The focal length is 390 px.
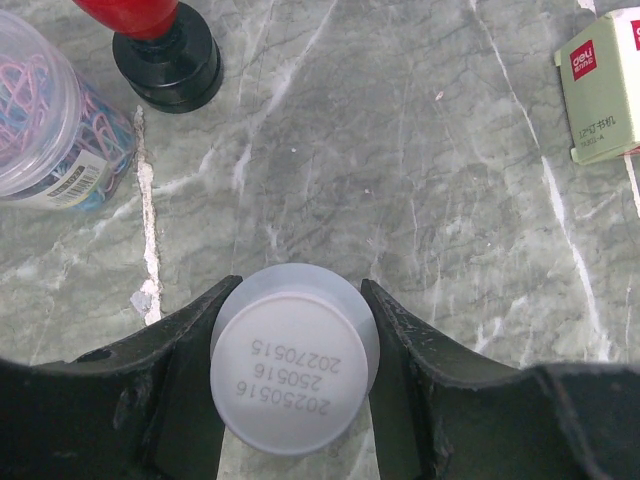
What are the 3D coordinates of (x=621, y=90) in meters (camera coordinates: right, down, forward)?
(0.119, -0.060, 0.152)

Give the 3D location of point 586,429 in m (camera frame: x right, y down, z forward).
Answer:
(0.023, 0.016, 0.034)

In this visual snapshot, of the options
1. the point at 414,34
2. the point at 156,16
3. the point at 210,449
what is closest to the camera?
the point at 210,449

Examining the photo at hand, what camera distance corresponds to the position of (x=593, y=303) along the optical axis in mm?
175

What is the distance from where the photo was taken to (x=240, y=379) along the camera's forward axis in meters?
0.07

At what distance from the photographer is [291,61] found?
181 millimetres

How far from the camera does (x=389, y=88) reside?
18.1 centimetres

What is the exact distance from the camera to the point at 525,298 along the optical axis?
17.4cm

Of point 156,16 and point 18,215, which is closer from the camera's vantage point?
point 156,16

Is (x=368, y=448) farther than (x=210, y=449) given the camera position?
Yes

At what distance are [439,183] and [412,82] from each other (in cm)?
4.9

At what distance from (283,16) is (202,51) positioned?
48 mm

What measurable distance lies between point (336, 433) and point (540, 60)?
0.20 meters

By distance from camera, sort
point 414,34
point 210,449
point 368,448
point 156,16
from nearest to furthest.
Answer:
1. point 210,449
2. point 156,16
3. point 368,448
4. point 414,34

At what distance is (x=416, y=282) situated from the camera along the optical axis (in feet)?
0.56

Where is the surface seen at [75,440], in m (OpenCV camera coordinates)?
(-0.031, 0.025, 0.049)

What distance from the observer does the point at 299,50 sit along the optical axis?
0.18 metres

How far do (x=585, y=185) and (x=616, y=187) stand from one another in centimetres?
1.5

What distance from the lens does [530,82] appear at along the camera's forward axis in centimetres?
18.5

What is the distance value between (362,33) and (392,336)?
15.0cm

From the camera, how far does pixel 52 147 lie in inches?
4.86

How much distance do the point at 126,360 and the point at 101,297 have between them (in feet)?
0.35

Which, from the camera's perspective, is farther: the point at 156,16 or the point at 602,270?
the point at 602,270
